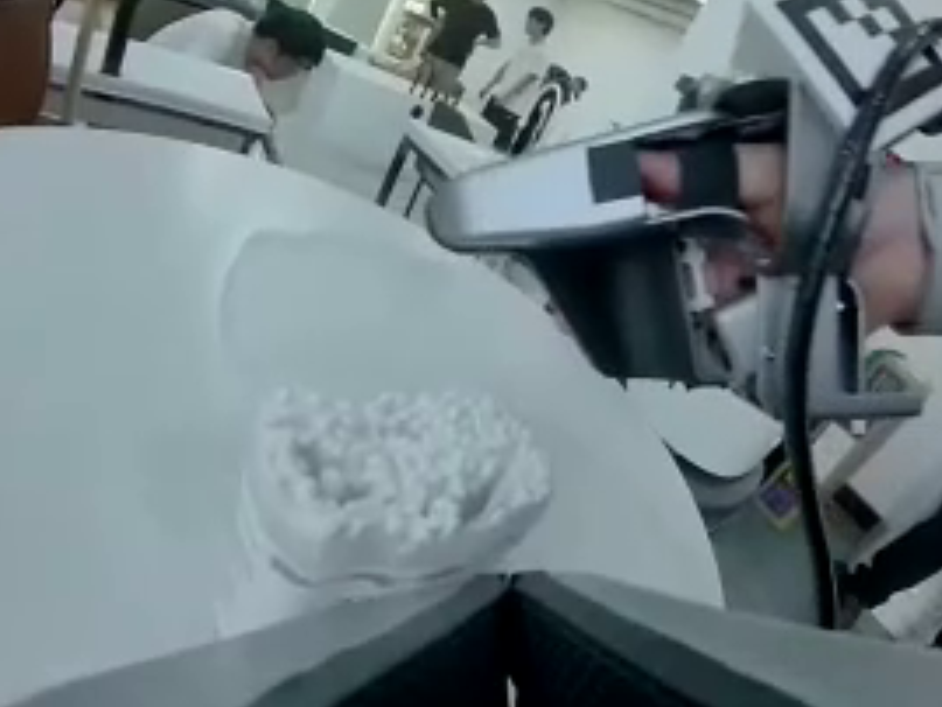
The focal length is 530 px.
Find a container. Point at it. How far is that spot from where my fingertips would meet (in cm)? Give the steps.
Where the fingertips would meet: pixel (535, 557), depth ≈ 11.0 cm
Container: pixel (393, 467), depth ≈ 11.1 cm
Forward = object depth - fingertip depth = 11.1 - 11.0 = 0.1 cm
Right of the fingertips ≈ -3.1 cm
Down from the fingertips ≈ -2.0 cm
Straight-line distance = sqrt(forward^2 + right^2 + down^2) = sqrt(0.1^2 + (-3.1)^2 + (-2.0)^2) = 3.7 cm
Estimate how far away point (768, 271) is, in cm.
16.8
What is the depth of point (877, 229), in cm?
16.9
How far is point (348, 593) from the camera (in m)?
0.10
